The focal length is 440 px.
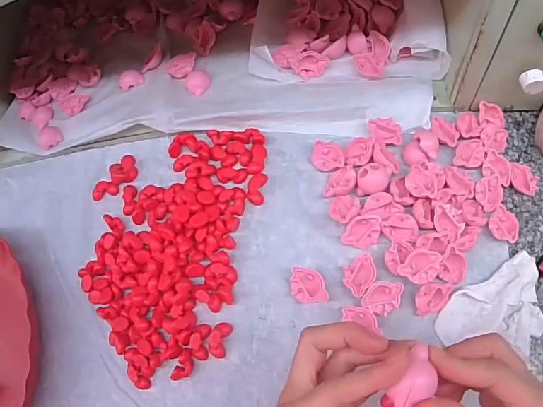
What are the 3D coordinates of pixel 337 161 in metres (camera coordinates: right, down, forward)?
(0.061, -0.039, 0.402)

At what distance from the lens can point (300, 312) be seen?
367mm

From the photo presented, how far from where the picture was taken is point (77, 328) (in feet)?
1.275

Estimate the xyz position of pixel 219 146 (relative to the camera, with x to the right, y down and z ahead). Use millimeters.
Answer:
(-53, -57, 435)

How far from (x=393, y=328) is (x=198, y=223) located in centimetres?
19.4

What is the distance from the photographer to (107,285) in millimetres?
388

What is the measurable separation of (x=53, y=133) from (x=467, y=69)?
17.68 inches

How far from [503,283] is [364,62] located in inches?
10.10

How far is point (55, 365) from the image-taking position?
382mm

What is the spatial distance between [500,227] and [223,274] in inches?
10.03

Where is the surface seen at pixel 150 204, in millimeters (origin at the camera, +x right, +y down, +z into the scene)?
(-120, 0, 415)

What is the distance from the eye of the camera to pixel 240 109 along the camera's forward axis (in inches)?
16.65

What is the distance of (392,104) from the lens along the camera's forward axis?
0.412m

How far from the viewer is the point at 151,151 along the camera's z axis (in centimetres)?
45.0

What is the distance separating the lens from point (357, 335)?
228 mm

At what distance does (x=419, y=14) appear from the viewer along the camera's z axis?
0.406 metres
